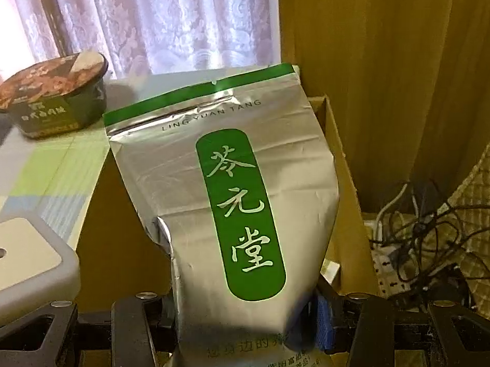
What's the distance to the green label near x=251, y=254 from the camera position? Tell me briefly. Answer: Around 11 centimeters.
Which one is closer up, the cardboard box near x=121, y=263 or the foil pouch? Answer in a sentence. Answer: The foil pouch is in front.
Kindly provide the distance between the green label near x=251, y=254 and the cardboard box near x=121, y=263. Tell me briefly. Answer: About 27 centimeters apart.
